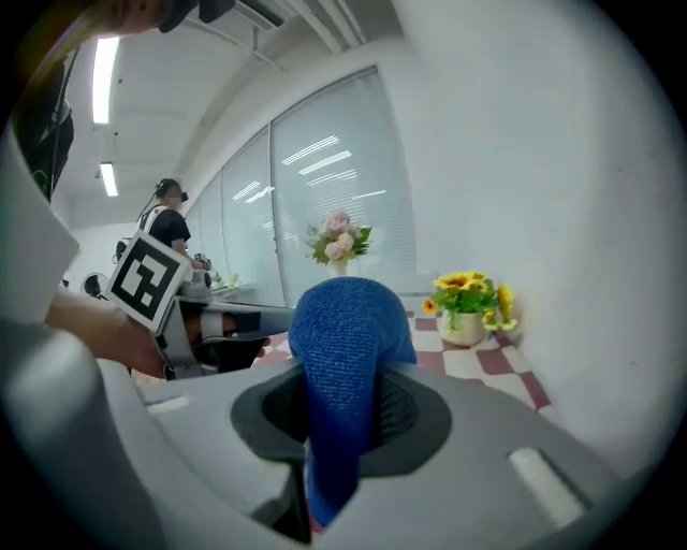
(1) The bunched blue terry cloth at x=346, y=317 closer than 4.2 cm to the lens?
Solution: no
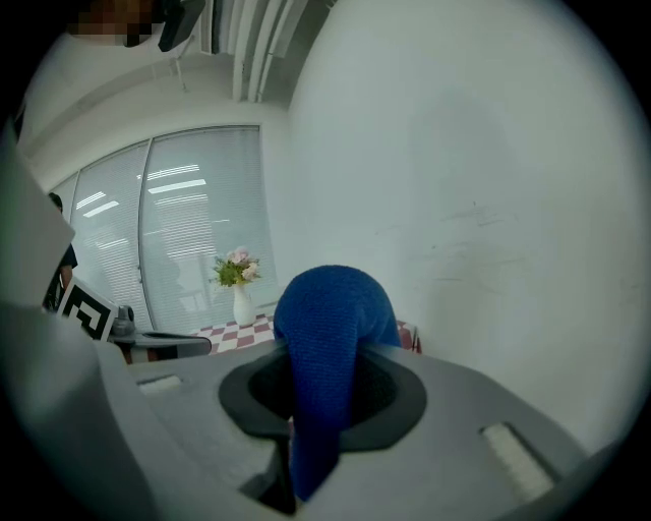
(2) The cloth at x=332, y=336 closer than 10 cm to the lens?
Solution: yes
